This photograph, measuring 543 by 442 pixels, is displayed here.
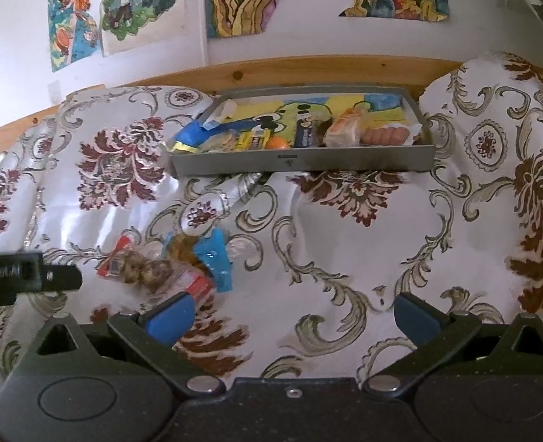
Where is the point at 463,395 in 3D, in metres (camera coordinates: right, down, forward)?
(0.037, 0.034, 0.045)

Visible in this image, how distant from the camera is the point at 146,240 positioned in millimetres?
368

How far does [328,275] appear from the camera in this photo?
0.963 feet

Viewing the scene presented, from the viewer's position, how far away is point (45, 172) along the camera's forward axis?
354 mm

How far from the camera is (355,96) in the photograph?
52.8cm

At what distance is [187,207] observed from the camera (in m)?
0.36

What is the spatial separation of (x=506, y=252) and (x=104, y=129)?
0.57m

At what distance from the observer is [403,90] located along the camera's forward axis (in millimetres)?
496

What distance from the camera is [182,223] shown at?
34.9 centimetres

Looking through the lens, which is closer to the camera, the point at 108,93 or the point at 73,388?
the point at 73,388

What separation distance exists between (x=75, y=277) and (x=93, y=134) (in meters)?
0.35

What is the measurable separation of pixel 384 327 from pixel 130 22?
0.82 m

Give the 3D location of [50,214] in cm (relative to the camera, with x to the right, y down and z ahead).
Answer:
(-27.8, -0.7, 31.4)

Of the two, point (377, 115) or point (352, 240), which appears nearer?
point (352, 240)

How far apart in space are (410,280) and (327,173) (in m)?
0.17

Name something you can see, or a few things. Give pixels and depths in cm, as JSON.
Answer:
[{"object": "grey tray", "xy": [304, 161], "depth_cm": 37.0}, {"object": "wooden rail", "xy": [291, 72], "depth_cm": 54.2}, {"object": "raised covered pillow", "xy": [518, 121], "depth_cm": 25.7}]

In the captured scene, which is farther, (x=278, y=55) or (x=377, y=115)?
(x=278, y=55)

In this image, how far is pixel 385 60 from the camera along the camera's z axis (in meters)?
0.49
